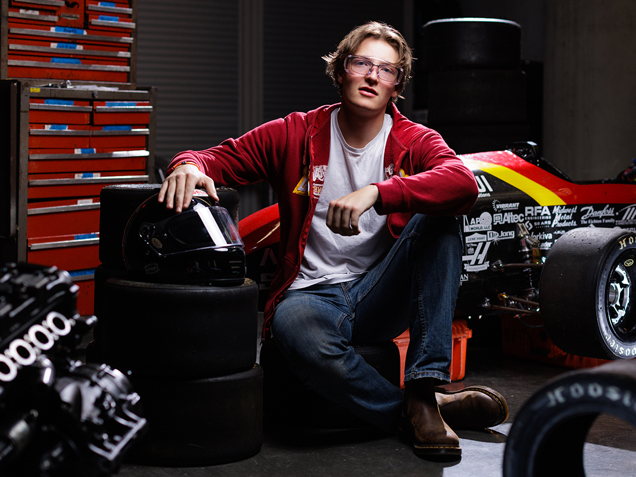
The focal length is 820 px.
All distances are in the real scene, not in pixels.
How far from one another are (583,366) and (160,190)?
6.41 feet

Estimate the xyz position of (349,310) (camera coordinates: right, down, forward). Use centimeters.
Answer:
(9, 21, 242)

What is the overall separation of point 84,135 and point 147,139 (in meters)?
0.34

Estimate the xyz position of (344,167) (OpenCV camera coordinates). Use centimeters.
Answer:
(8, -22, 250)

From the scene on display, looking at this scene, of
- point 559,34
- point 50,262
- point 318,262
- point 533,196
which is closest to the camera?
point 318,262

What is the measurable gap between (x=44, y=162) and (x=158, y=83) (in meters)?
3.11

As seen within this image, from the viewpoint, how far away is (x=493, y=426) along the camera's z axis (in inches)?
101

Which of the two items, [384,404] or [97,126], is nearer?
[384,404]

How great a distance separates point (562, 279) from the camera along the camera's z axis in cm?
268

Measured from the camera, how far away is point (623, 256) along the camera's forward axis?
2768mm

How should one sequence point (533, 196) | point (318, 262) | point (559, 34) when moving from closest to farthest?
point (318, 262)
point (533, 196)
point (559, 34)

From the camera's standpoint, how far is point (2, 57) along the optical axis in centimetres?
363

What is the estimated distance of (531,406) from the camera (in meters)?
1.43

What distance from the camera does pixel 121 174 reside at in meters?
4.07

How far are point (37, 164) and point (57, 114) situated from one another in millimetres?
243

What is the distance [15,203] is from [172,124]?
3.29 meters

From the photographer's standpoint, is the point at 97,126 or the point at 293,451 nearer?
the point at 293,451

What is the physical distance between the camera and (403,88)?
2.53 metres

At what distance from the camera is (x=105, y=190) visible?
2391mm

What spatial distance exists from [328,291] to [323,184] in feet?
1.06

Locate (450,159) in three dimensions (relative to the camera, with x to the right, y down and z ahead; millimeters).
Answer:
(377, -225, 2327)

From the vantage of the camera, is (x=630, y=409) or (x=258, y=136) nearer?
(x=630, y=409)

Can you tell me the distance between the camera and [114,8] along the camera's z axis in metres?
3.99
